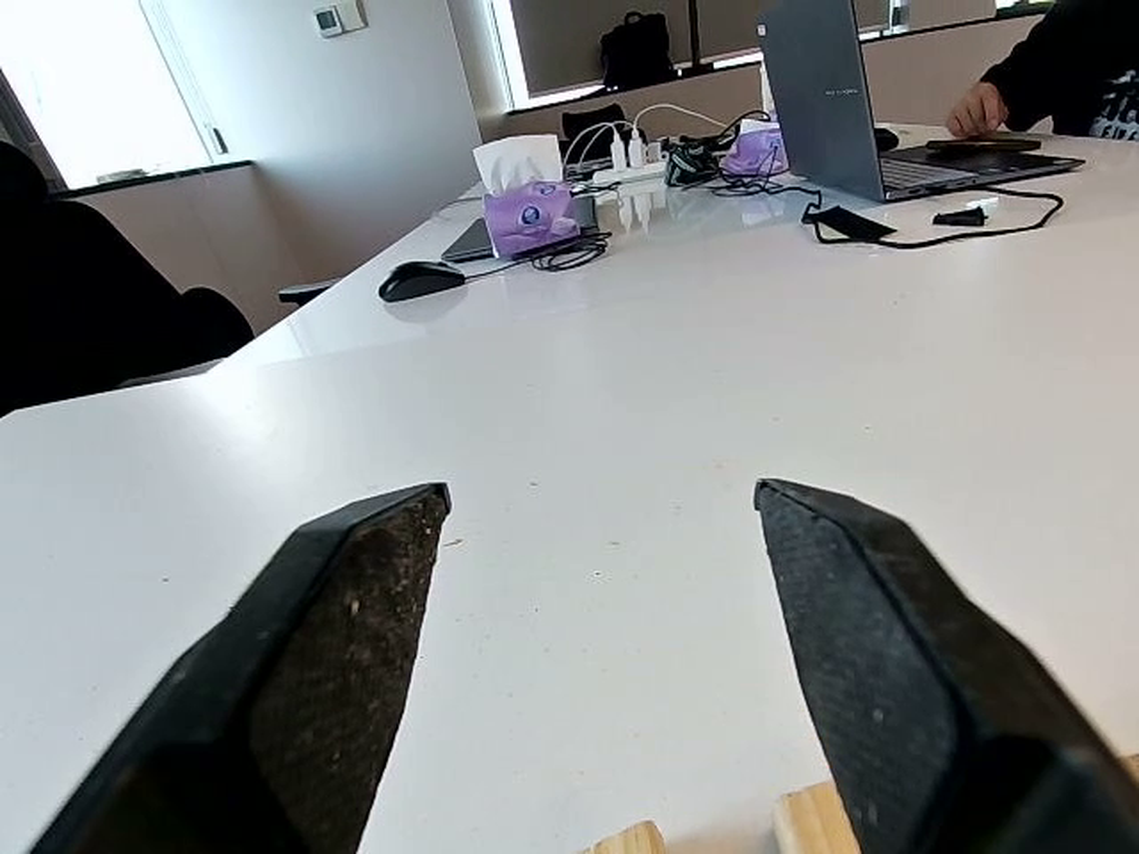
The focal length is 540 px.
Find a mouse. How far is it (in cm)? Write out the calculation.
Location: (422, 280)
Edges: (380, 286), (460, 270)
Apparent size = sqrt((460 - 380)^2 + (286 - 270)^2) = 82 px
Actual size ≈ 10.6 cm
Distance = focal length * actual size / apparent size = 540 * 10.6 / 82 = 69.8 cm
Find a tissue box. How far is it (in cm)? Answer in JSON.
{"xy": [529, 212], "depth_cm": 71.6}
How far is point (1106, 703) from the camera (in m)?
0.152
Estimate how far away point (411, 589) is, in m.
0.084
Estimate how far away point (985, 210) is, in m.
0.539
